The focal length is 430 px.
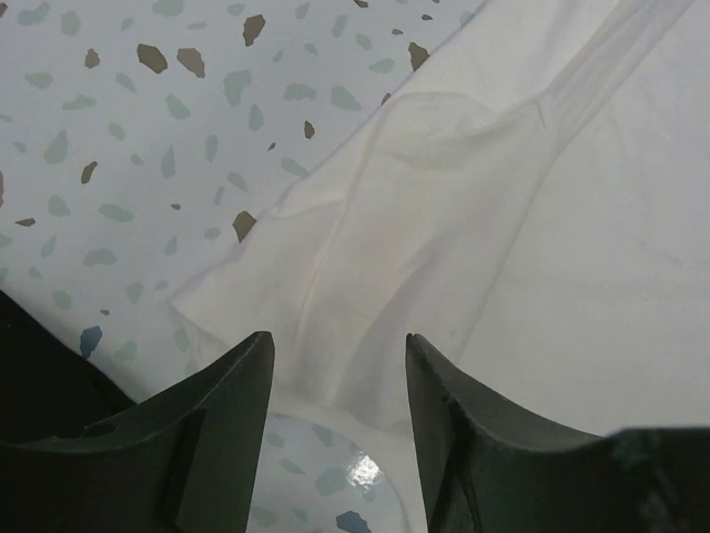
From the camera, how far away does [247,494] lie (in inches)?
4.54

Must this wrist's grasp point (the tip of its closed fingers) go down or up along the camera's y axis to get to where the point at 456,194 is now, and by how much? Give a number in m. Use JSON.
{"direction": "up", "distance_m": 0.068}

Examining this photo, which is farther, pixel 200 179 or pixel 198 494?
pixel 200 179

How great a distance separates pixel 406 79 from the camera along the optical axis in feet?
0.83

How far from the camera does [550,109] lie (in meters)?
0.25

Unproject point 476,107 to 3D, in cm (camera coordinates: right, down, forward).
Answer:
(6.6, -9.5, 25.0)

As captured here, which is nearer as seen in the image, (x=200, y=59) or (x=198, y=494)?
(x=198, y=494)

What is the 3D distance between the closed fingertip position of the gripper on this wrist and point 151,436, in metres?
0.09

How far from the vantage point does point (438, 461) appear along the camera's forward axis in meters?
0.09

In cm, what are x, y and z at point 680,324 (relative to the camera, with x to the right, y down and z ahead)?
(19.0, 3.3, 25.5)

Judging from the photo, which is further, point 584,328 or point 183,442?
point 584,328

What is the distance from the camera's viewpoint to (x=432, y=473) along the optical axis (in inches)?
3.94

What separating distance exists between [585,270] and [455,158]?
0.10 metres

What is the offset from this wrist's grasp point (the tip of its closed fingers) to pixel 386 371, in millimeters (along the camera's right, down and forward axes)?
(22, 34, 100)

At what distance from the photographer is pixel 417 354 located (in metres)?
0.12

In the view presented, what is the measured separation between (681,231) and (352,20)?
23.2 cm

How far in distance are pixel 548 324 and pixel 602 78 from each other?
15.0 cm

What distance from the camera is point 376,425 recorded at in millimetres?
248

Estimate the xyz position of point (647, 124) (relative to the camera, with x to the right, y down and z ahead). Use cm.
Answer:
(17.0, -8.7, 25.5)

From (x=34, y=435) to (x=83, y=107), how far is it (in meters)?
0.19

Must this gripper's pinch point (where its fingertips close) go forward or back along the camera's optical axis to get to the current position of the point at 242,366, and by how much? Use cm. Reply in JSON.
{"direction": "back", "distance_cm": 3.9}

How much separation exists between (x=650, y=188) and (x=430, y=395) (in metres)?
0.23

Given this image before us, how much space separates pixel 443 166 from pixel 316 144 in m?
0.07

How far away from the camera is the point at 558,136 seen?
253 mm

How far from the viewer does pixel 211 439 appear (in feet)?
0.28
